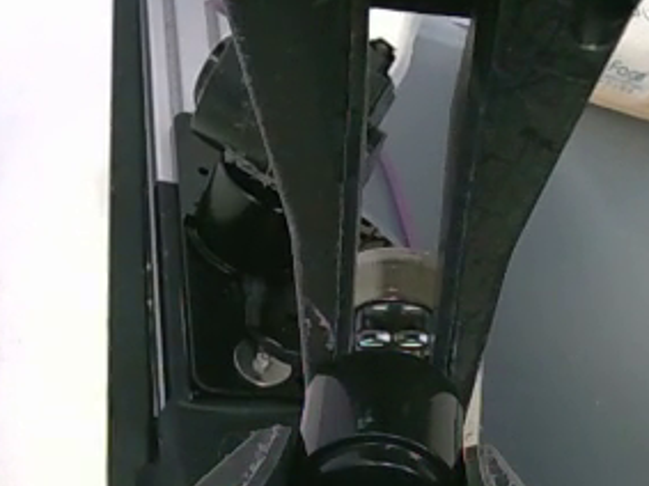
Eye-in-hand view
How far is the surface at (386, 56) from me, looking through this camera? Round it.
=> 38 centimetres
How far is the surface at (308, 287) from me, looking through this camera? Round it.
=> 14 centimetres
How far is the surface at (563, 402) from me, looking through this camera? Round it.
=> 52 centimetres
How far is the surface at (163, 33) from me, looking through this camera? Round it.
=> 62 centimetres
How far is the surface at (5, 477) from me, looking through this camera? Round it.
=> 38 centimetres
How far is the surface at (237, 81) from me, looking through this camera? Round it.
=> 40 centimetres
